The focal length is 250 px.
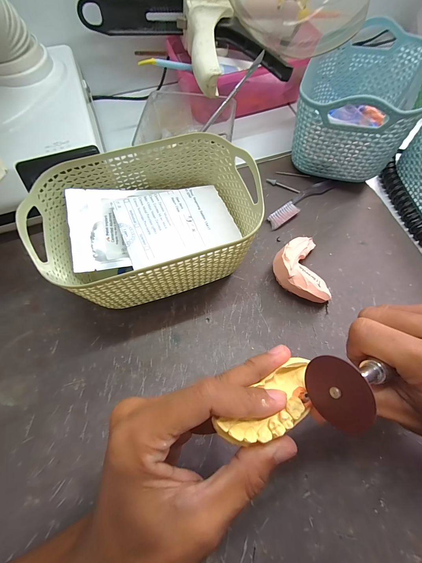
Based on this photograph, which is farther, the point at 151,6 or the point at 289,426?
the point at 151,6

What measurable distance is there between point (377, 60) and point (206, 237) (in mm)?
322

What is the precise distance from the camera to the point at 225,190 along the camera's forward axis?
0.249 m

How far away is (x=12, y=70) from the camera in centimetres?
24.2

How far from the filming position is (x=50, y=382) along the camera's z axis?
0.215 meters

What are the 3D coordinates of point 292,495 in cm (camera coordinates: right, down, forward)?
(6.2, 16.4, 18.9)

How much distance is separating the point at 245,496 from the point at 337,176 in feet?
1.006

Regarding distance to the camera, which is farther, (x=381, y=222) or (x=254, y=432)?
(x=381, y=222)

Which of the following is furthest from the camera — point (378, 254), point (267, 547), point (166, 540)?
point (378, 254)

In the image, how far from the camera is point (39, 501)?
18.5cm

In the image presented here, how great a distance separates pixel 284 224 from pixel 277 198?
0.125ft

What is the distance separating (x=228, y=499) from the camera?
4.67 inches

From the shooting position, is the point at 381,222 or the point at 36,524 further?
the point at 381,222

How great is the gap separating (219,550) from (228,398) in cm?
14.9

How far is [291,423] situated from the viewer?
0.407 ft

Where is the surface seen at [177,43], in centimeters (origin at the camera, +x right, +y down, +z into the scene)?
(-4.4, -31.3, 32.5)

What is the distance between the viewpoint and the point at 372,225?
0.928 ft

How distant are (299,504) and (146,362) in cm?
16.3

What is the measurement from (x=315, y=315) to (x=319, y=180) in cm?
17.0

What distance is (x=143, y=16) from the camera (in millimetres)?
287

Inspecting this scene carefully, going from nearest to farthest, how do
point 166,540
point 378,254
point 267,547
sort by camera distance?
1. point 166,540
2. point 267,547
3. point 378,254

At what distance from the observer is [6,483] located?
189 millimetres

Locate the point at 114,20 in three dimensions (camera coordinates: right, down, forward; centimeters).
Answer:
(-11.1, -30.0, 28.4)
